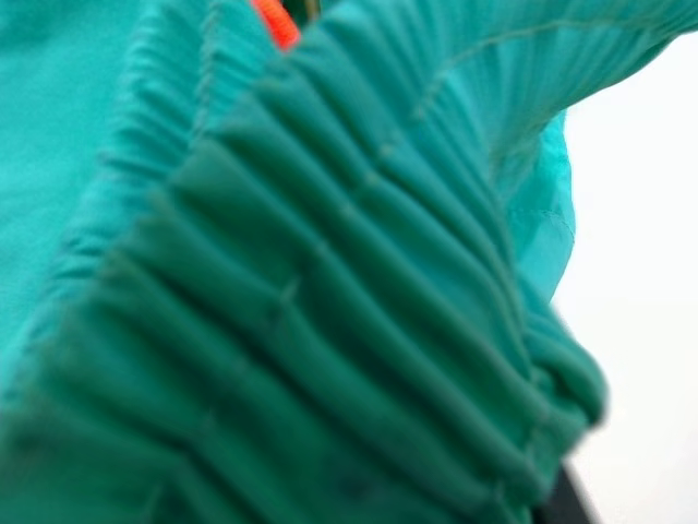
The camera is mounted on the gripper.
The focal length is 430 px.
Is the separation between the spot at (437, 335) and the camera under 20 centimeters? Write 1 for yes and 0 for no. 1
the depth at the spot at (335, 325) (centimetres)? 7
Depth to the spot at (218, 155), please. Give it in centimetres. 7
